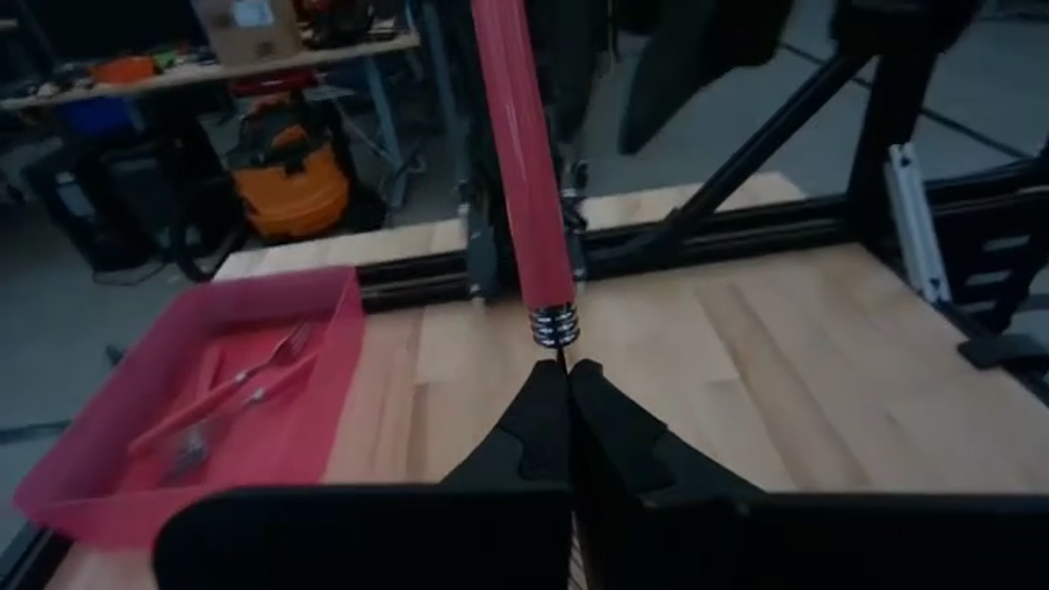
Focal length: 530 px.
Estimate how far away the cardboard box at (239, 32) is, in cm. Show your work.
Actual span ≈ 35.9 cm
Endpoints: (207, 32), (300, 32)
Span in pixels = 300 − 207 = 93 px
Depth = focal length × actual span ÷ span in pixels = 530 × 35.9 ÷ 93 = 204.6 cm
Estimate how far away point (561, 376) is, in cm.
9.8
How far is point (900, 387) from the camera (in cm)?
40.8
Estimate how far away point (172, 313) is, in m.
0.518
